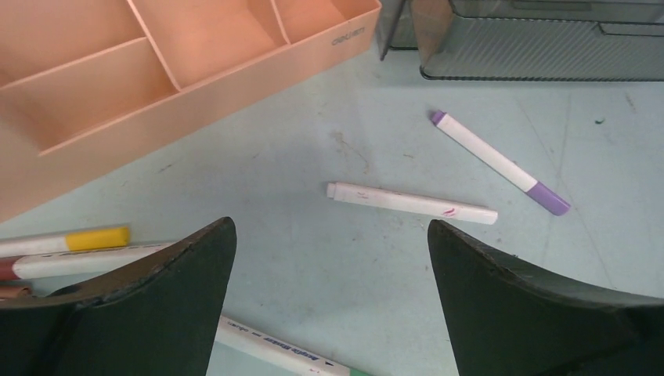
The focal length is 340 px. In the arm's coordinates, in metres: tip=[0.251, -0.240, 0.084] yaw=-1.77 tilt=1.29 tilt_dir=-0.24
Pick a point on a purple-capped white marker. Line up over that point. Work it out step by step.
Purple-capped white marker: at (535, 189)
Going straight down, the gripper lands at: (315, 262)
Error right in the image ≈ 0.165 m
Error up in the image ≈ 0.055 m
Image right, in the arm's axes = (cos(yaw), sin(yaw)) = (cos(-1.77), sin(-1.77)) = (-0.198, -0.980)
Image up, in the arm's axes = (-sin(yaw), cos(yaw)) = (0.980, -0.198)
Move = error right × image right + error up × image up = 0.165 × (-0.198, -0.980) + 0.055 × (0.980, -0.198) = (0.021, -0.173) m
New position = tip + move = (0.251, -0.240) + (0.021, -0.173) = (0.272, -0.413) m
Length of the move = √(0.021² + (-0.173)²) = 0.174 m
Lined up to begin with (within 0.02 m)? 0.174 ≥ 0.02, so no
